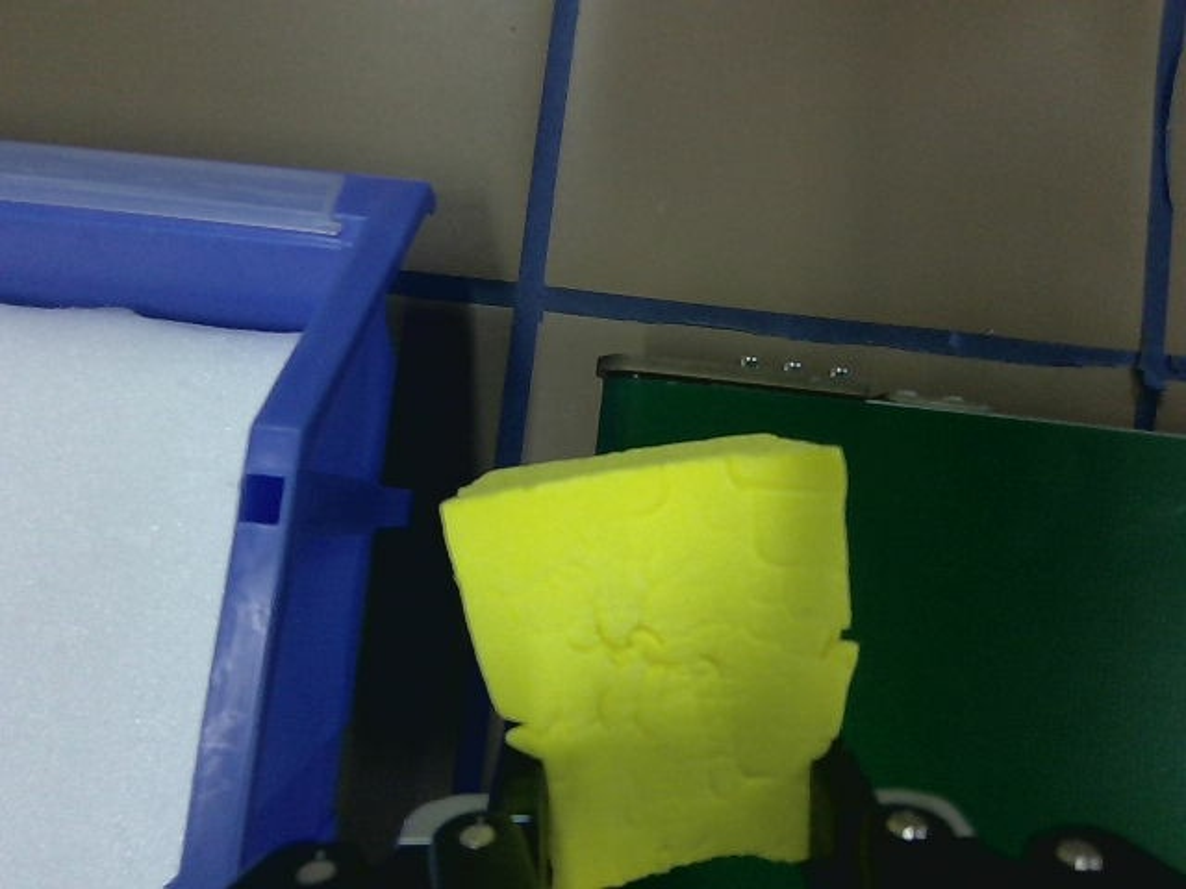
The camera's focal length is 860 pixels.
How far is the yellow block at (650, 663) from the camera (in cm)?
13.8
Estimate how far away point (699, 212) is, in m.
0.316
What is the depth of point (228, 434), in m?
0.268
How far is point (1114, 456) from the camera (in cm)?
24.3
